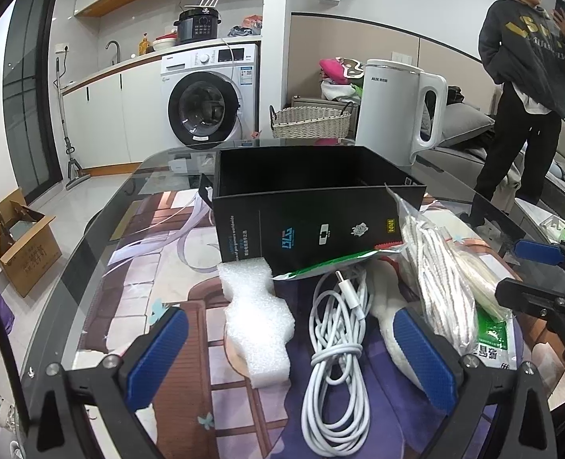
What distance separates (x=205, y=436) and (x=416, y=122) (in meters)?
0.568

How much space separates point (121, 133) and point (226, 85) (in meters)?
0.984

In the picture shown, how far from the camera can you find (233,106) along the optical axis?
120.2 cm

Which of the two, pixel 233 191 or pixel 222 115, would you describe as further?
pixel 222 115

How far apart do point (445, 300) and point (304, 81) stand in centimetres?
194.0

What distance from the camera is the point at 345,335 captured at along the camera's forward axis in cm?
12.9

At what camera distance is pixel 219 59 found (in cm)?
111.5

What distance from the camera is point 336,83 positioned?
1.389 meters

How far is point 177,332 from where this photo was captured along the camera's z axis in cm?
9.6

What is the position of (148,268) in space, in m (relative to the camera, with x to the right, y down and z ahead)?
(-0.124, 0.035, 0.200)

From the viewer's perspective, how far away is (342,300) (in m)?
0.137

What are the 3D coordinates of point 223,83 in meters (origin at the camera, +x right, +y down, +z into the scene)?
(-0.326, -0.791, 1.130)

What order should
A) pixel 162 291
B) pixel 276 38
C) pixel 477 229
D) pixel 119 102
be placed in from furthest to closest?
pixel 119 102, pixel 276 38, pixel 477 229, pixel 162 291

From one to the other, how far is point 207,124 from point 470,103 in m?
2.183

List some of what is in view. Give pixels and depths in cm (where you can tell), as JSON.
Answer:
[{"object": "open black box", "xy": [316, 208], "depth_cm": 17.7}, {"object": "person", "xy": [528, 91]}]

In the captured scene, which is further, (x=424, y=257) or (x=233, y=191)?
(x=233, y=191)

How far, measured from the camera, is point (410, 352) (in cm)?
8.6

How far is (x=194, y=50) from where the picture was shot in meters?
1.090
